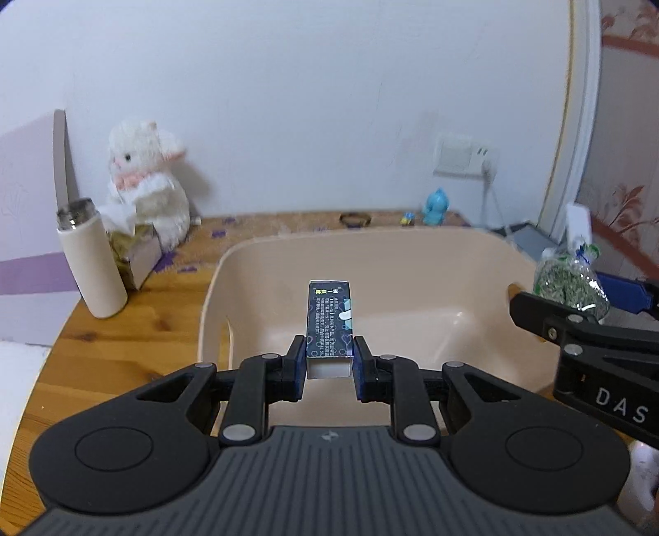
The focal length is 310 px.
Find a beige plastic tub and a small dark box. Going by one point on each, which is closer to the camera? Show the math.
Beige plastic tub: pixel (412, 243), depth ≈ 31.8 cm
Small dark box: pixel (328, 320), depth ≈ 15.3 cm
Comparison: 15.3 < 31.8
Answer: small dark box
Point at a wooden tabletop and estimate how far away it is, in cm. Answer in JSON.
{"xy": [124, 330], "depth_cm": 32.6}
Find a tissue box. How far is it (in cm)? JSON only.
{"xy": [138, 258], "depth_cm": 39.3}
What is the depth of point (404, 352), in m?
0.323
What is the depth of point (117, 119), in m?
0.441
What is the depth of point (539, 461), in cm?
4.2
